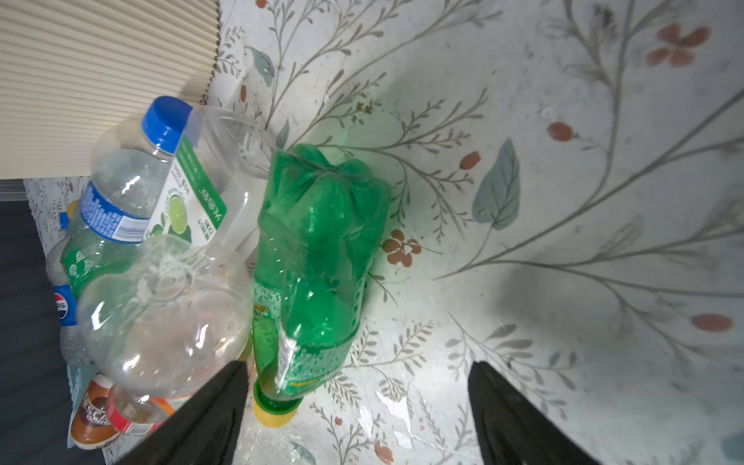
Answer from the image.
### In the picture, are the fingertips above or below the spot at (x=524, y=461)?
above

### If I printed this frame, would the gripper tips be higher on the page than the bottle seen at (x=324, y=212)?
no

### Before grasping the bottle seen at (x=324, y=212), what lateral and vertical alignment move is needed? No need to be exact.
left 11 millimeters; up 50 millimeters

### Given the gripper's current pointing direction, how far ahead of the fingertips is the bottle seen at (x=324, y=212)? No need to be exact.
24 millimeters

